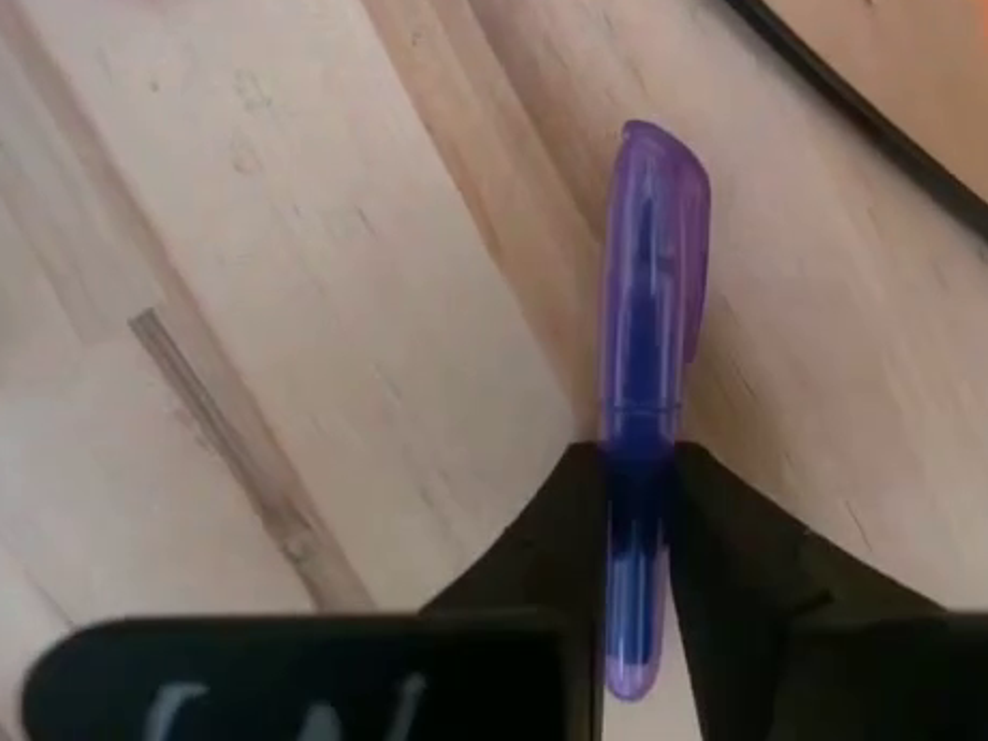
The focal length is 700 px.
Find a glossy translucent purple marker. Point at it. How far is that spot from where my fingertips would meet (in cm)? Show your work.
Where the fingertips would meet: at (641, 482), depth ≈ 11.0 cm
Glossy translucent purple marker: at (660, 202), depth ≈ 8.8 cm
Forward = object depth - fingertip depth = 8.8 - 11.0 = -2.2 cm
Right of the fingertips ≈ 0.0 cm
Down from the fingertips ≈ -3.9 cm
Total distance = √(forward² + right² + down²) = √((-2.2)² + 0.0² + (-3.9)²) = 4.5 cm
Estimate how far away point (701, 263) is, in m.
0.096
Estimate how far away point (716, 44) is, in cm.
9.2
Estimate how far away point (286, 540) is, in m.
0.107
